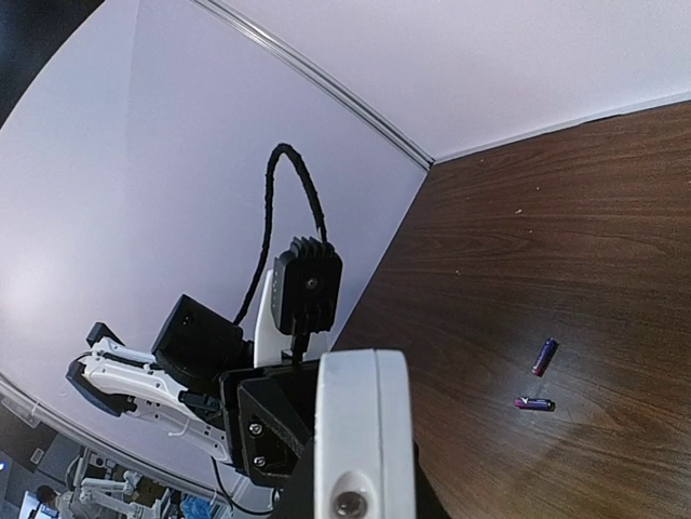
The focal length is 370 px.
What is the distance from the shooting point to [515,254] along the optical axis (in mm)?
490

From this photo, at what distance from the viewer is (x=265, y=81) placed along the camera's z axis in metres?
0.785

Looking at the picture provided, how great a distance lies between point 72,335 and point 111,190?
1.056 ft

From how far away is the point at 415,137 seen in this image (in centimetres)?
89.2

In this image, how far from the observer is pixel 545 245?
0.448 m

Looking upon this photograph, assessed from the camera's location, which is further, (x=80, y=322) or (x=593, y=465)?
(x=80, y=322)

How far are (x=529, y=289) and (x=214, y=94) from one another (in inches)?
29.29

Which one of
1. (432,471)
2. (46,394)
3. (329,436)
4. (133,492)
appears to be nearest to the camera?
(329,436)

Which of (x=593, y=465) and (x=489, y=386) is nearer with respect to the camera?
(x=593, y=465)

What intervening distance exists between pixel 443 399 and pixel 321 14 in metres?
0.734

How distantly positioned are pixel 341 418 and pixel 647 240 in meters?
0.414

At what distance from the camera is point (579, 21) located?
1.203ft

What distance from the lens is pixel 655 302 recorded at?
10.79 inches

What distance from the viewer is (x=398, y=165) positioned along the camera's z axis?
0.923 meters

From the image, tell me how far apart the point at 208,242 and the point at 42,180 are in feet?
1.372

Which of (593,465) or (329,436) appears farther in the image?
(593,465)

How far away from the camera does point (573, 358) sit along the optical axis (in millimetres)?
328

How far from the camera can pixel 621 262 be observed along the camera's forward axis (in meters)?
0.332

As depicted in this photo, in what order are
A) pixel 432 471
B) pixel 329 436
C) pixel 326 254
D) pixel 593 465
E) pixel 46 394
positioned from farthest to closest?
1. pixel 46 394
2. pixel 432 471
3. pixel 593 465
4. pixel 326 254
5. pixel 329 436

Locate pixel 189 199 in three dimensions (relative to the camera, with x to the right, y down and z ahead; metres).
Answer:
(-0.342, -0.122, 0.723)

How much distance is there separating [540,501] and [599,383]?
12.8 centimetres

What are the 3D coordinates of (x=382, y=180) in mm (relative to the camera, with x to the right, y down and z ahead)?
(81, -193, 905)

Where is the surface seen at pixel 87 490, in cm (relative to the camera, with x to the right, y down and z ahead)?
(-98.1, 87.0, 92.6)
